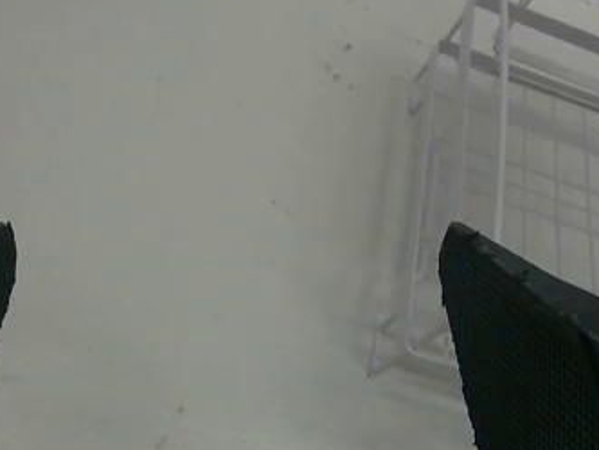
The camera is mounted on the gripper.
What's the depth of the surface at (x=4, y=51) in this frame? Roughly 477 millimeters from the viewpoint.
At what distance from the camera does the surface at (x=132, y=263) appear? It's roughly 438 millimeters from the lens.
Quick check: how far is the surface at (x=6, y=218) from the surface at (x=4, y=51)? Close to 133 millimeters.
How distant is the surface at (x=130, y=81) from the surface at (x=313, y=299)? Somewhere around 204 millimeters.
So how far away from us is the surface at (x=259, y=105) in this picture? 525 millimeters from the camera.
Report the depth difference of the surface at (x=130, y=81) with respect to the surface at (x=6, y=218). Roughly 73 millimeters.
